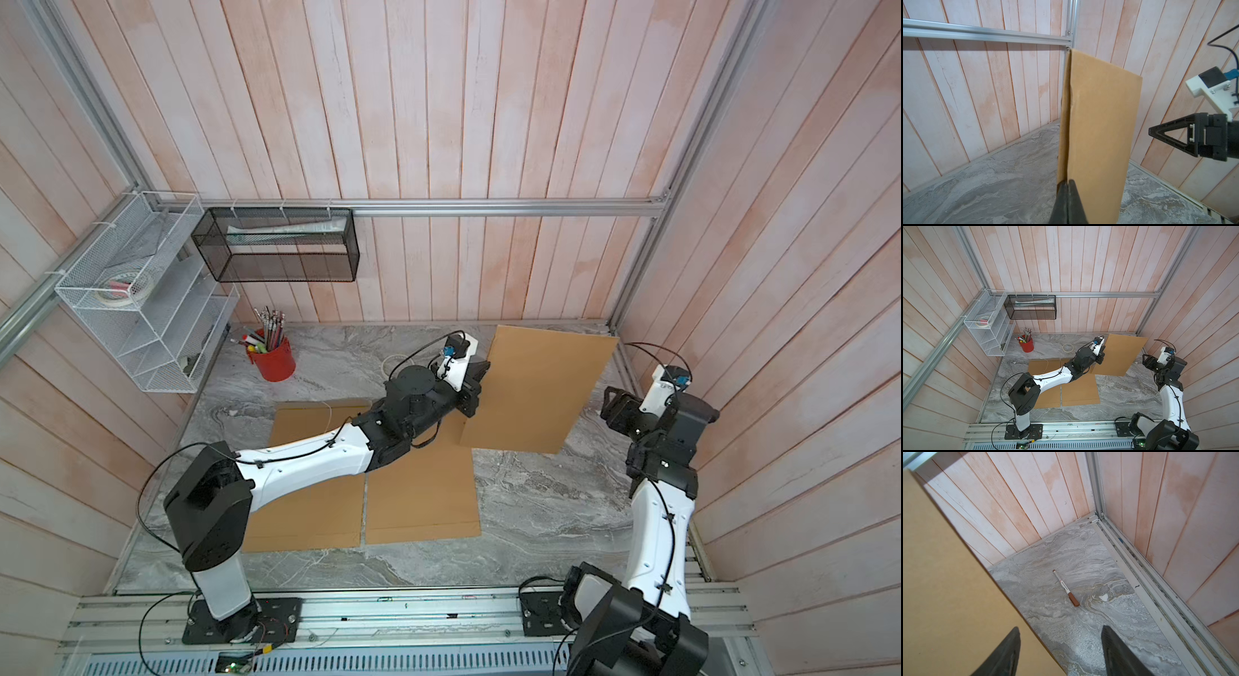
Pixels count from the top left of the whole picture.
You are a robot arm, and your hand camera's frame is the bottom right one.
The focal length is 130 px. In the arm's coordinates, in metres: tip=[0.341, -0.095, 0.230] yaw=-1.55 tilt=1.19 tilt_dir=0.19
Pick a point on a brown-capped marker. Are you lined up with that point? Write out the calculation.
Brown-capped marker: pixel (1065, 587)
Spot straight below the gripper: (1106, 659)
Error right in the image ≈ -0.080 m
Error up in the image ≈ 0.158 m
Image right, in the arm's axes = (cos(yaw), sin(yaw)) = (cos(-1.55), sin(-1.55)) = (0.021, -1.000)
Image up, in the arm's axes = (-sin(yaw), cos(yaw)) = (1.000, 0.021)
Move = error right · image right + error up · image up = -0.080 · (0.021, -1.000) + 0.158 · (1.000, 0.021) = (0.156, 0.083) m
Target = tip + move = (0.341, -0.095) + (0.156, 0.083) = (0.497, -0.012) m
Length of the move = √(0.156² + 0.083²) = 0.177 m
Lined up (within 0.02 m)? 0.177 ≥ 0.02, so no
